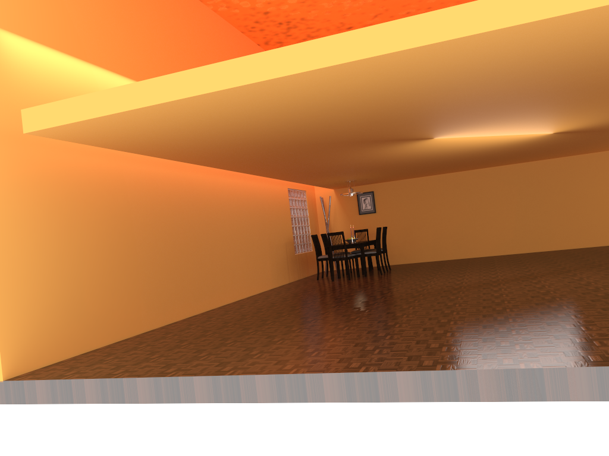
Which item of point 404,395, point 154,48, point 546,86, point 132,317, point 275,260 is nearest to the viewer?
point 404,395

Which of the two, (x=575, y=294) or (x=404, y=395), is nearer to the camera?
(x=404, y=395)

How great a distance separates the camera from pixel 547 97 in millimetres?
4420

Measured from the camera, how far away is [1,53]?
407 cm

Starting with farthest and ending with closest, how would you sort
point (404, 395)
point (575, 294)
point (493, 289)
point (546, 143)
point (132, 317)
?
point (546, 143)
point (493, 289)
point (132, 317)
point (575, 294)
point (404, 395)

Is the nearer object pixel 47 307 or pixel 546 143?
pixel 47 307

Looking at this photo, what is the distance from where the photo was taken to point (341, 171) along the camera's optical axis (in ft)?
26.7

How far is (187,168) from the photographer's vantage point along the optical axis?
649 cm

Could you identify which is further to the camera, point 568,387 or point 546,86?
point 546,86

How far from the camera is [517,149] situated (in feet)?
25.8

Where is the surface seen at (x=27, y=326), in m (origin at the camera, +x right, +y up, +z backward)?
(-2.11, -0.75, -4.01)

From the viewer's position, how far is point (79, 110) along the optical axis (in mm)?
3502

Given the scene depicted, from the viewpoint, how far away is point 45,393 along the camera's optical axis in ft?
12.0

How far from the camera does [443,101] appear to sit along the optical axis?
13.6 ft

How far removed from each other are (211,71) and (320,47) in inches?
27.2

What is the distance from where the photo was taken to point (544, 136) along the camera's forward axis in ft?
22.1

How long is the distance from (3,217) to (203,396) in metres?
2.08

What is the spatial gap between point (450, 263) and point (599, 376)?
7207 millimetres

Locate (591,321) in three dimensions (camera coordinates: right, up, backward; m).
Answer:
(1.93, -0.63, -3.54)

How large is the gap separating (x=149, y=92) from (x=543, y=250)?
8.68 meters

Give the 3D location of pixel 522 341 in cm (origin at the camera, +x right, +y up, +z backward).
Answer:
(132, -69, -320)

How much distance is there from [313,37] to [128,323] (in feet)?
20.1

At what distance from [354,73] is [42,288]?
295 centimetres
